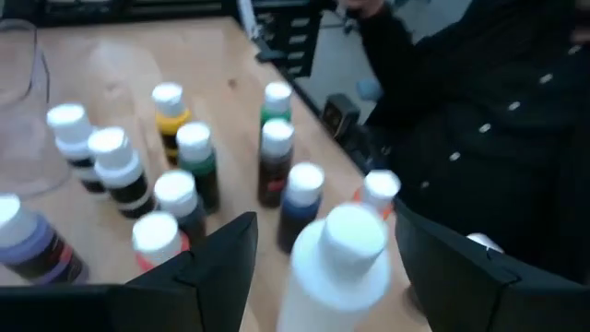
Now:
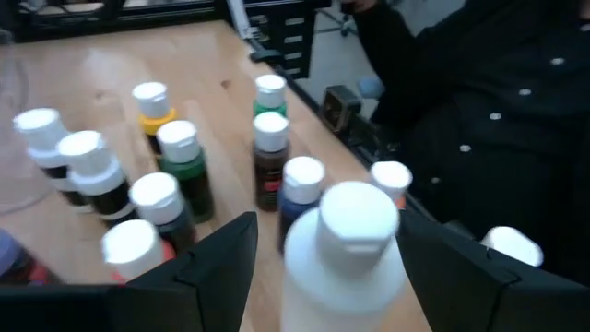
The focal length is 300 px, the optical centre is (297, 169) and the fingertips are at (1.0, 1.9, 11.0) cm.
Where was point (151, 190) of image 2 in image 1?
[173, 187]
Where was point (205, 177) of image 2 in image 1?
[214, 174]
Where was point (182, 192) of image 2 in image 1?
[196, 188]
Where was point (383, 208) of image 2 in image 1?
[374, 229]
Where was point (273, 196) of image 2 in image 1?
[274, 196]
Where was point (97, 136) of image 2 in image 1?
[122, 135]
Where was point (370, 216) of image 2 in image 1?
[363, 233]
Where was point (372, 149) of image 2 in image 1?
[367, 156]
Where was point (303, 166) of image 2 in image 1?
[306, 174]
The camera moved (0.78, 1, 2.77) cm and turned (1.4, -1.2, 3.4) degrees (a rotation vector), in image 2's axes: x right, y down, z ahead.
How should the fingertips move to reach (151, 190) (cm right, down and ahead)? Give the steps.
Same point in image 1: (173, 187)
Lens distortion: small
Corrected for the turn = (173, 187) rotated by (-1.4, 1.2, -3.4) degrees = (182, 201)
Disparity in x = 182 - 151 = 31 px
Pixels from centre = 182 - 297 = -115 px
Depth = (focal length * move right - pixels from centre * move ahead) / disparity = (300 * 0.78 - (-115) * 2.77) / 31 = (234 - (-318.55)) / 31 = 552.55 / 31 = 17.8 cm
Right of the camera = (x - centre x) * depth / focal length = (151 - 297) * 17.8 / 300 = -8.7 cm
Down from the camera = (y - centre y) * depth / focal length = (190 - 169) * 17.8 / 300 = 1.2 cm
Offset = (right, down, depth) - fingertips = (-8.7, 1.2, 17.8) - (1.0, 1.9, 11.0) = (-9.7, -0.7, 6.8) cm
Between the fingers? no
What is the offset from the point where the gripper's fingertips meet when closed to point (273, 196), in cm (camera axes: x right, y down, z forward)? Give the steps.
Same point in image 1: (274, 196)
Lens distortion: small
Corrected for the turn = (274, 196) rotated by (-1.4, 1.2, -3.4) degrees = (282, 204)
Disparity in x = 282 - 273 = 9 px, too small to triangulate
Depth: about 27.8 cm
Right of the camera = (x - centre x) * depth / focal length = (273 - 297) * 27.8 / 300 = -2.2 cm
Down from the camera = (y - centre y) * depth / focal length = (196 - 169) * 27.8 / 300 = 2.5 cm
Offset = (right, down, depth) - fingertips = (-2.2, 2.5, 27.8) - (1.0, 1.9, 11.0) = (-3.2, 0.6, 16.8) cm
Between the fingers? no
